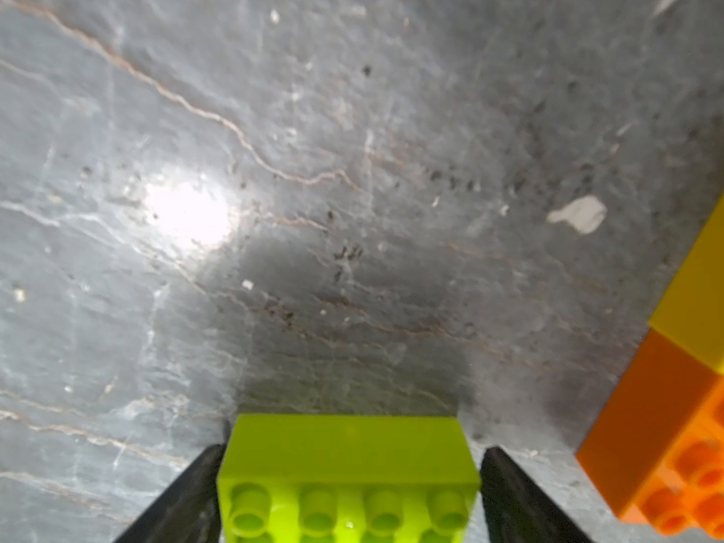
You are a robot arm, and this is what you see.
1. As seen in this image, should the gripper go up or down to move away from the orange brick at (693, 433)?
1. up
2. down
2
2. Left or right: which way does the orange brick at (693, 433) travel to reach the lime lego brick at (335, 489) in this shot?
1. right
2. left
2
